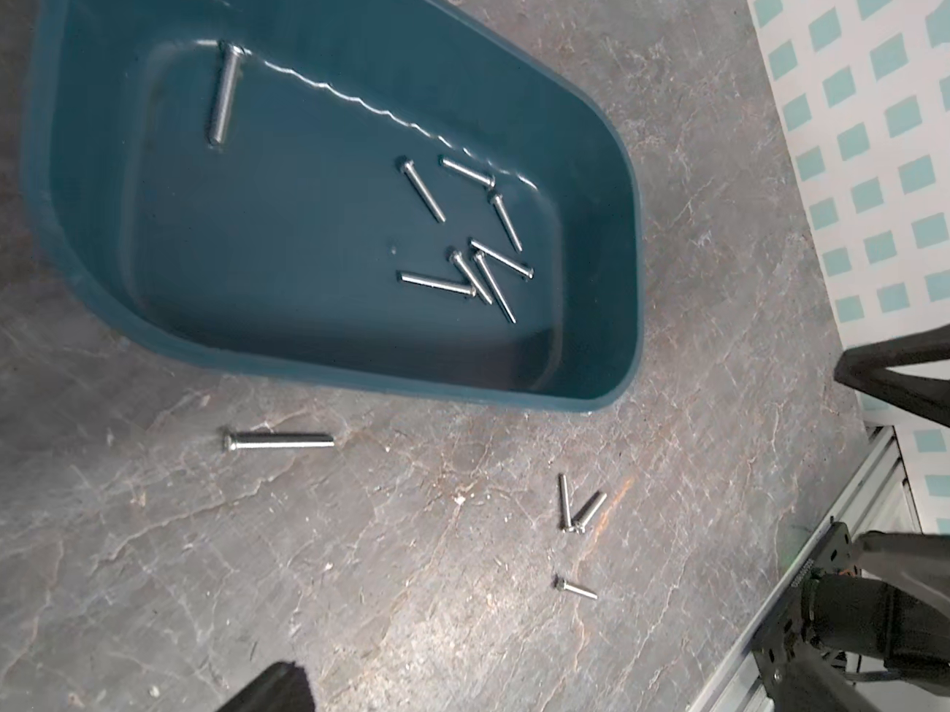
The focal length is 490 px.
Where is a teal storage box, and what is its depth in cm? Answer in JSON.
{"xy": [622, 241], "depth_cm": 28.4}
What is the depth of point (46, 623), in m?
0.167
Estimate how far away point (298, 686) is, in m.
0.093
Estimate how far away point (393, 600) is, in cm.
23.7
